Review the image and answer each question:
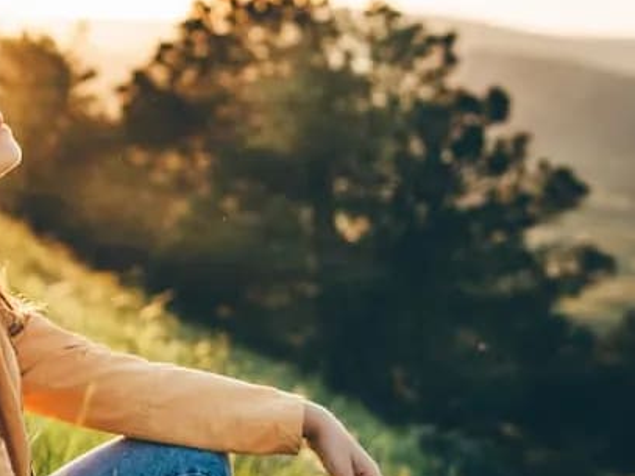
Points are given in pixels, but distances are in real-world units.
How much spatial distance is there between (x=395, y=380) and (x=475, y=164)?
6.10 m

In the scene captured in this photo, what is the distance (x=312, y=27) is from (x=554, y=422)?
15.2 m

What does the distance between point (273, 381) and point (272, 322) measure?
14.1m

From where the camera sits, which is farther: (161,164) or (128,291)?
(161,164)

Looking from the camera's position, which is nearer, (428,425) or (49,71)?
(428,425)

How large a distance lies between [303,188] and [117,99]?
25.1 ft

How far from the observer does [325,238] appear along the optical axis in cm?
3339

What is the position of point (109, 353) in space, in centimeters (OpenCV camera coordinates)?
(-51, 28, 330)

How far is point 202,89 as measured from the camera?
35.8 metres

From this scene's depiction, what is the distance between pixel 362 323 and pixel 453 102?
19.5 feet

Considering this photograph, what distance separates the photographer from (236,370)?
49.7 ft

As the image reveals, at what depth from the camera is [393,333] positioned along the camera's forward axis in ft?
109

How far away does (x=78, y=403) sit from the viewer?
3.25m

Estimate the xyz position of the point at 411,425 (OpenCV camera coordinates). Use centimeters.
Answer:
(189, 378, 2769)

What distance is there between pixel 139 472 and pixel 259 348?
94.4ft

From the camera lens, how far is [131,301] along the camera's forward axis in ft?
62.1

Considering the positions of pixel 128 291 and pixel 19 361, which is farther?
pixel 128 291

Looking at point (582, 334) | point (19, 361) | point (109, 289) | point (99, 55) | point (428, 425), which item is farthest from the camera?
point (99, 55)

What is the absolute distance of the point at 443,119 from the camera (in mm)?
34071

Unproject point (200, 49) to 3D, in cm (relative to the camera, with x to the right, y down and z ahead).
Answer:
(-313, -505, 3630)

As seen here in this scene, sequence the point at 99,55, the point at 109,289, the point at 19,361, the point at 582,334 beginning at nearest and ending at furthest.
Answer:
the point at 19,361 → the point at 109,289 → the point at 582,334 → the point at 99,55

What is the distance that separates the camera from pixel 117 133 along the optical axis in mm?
38013

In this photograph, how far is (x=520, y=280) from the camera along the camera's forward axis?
33996mm
